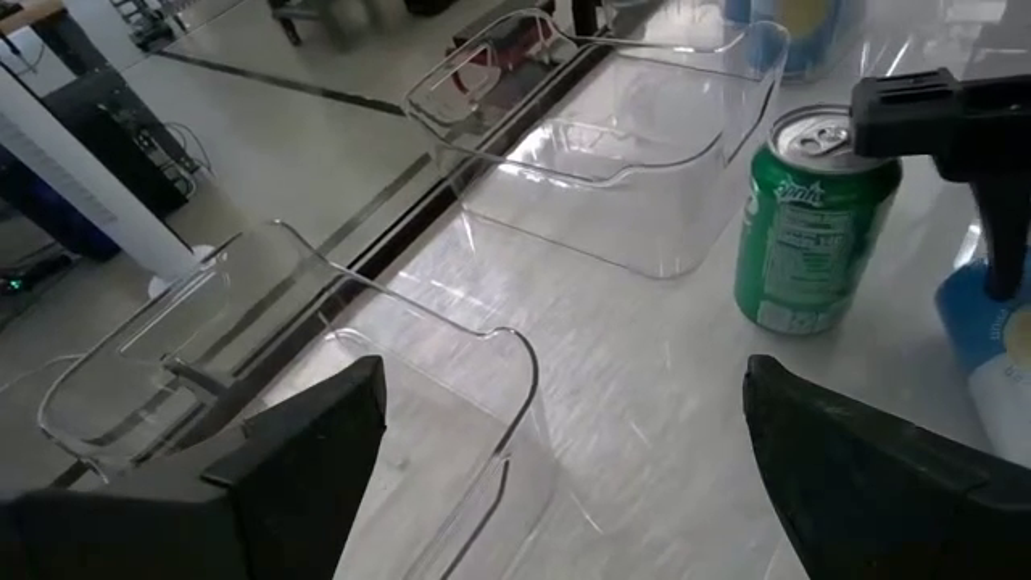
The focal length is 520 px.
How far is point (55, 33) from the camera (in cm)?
225.6
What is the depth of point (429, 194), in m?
0.484
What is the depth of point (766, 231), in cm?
26.2
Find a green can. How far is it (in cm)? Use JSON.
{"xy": [814, 218], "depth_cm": 23.9}
